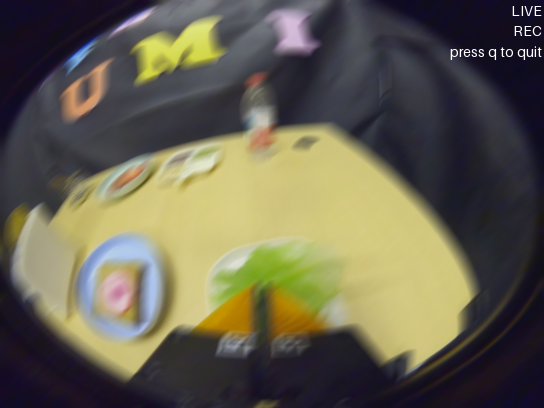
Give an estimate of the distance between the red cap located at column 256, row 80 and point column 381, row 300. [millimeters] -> 481 mm.
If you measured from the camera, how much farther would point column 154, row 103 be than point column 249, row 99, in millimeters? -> 174 mm.
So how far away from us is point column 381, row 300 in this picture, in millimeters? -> 164 mm.
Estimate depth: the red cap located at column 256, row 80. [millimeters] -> 294 mm.
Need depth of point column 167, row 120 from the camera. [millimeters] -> 573 mm.
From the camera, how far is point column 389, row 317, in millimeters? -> 142 mm.
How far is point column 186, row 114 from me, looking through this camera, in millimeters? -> 585 mm.
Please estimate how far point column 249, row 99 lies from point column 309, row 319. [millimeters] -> 420 mm.
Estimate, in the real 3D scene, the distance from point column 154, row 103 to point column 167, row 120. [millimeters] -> 110 mm.
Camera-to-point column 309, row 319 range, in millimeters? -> 87 mm.
